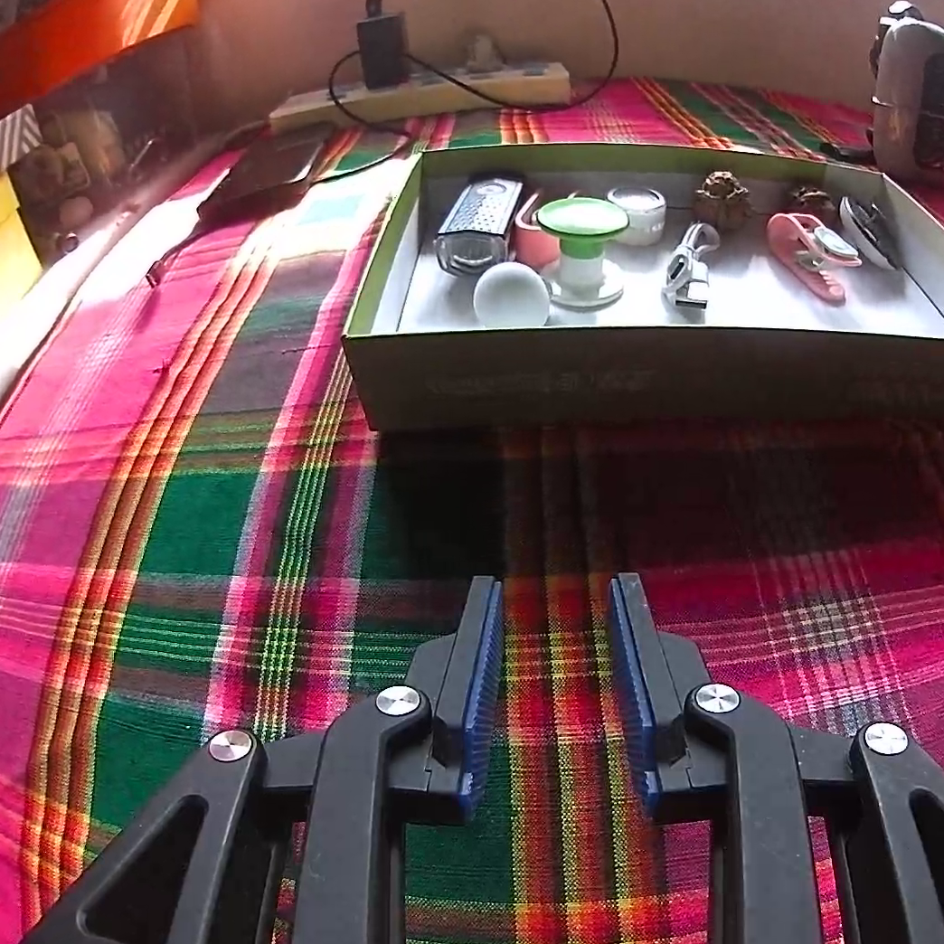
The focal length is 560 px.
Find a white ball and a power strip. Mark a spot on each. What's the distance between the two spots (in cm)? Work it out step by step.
White ball: pixel (511, 292), depth ≈ 17.2 cm
Power strip: pixel (426, 91), depth ≈ 37.3 cm
Gap in the image plane ≈ 25.5 cm
Depth gap = 37.3 - 17.2 = 20.1 cm
Distance = sqrt(gap in the image plane^2 + depth gap^2) = sqrt(25.5^2 + 20.1^2) = 32.5 cm
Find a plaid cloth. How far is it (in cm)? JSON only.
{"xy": [192, 516], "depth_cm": 14.3}
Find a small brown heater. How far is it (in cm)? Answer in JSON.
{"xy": [933, 100], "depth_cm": 26.6}
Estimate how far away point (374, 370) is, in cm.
14.2
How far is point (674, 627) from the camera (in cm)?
12.4
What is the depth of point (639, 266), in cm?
21.8
